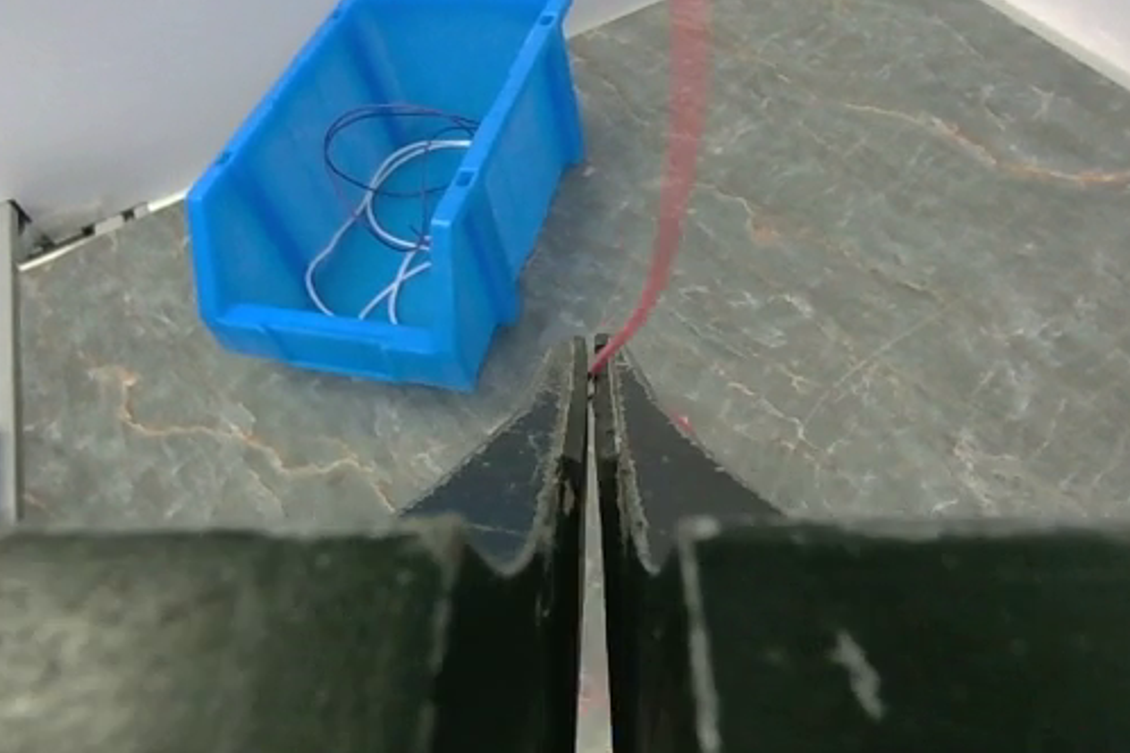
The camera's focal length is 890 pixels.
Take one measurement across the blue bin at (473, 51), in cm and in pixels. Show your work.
Real size ≈ 21.2 cm
Edges: (194, 188), (557, 188)
Apparent size = 557 − 194 = 363 px
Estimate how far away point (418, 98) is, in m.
0.62
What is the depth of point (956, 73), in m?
0.61
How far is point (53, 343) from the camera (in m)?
0.56
